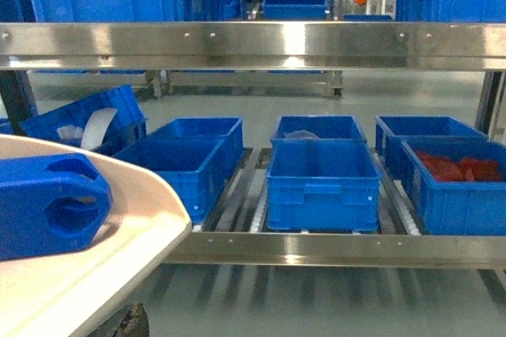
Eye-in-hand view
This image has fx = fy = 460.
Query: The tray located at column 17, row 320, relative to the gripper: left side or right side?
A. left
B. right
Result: A.
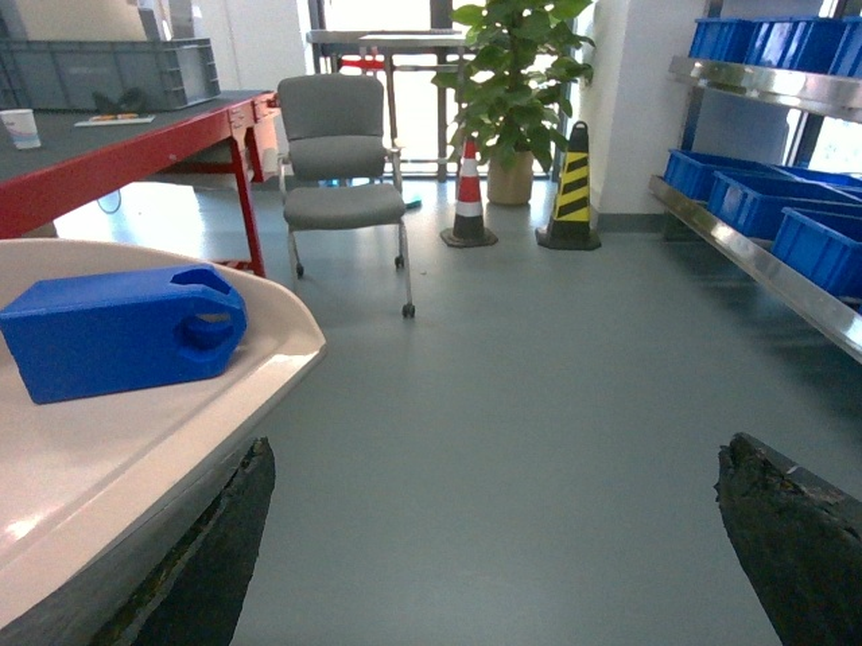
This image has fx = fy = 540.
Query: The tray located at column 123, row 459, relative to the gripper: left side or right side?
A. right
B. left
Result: B.
